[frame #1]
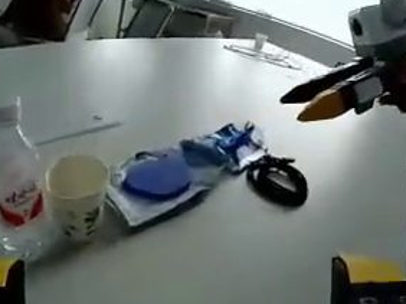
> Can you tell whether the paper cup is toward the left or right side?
left
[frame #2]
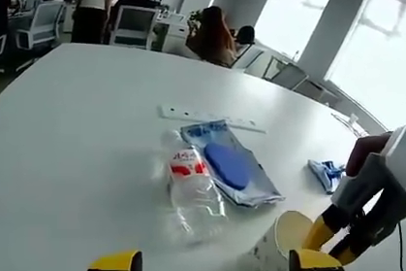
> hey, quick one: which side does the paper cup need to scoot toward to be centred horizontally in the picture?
left
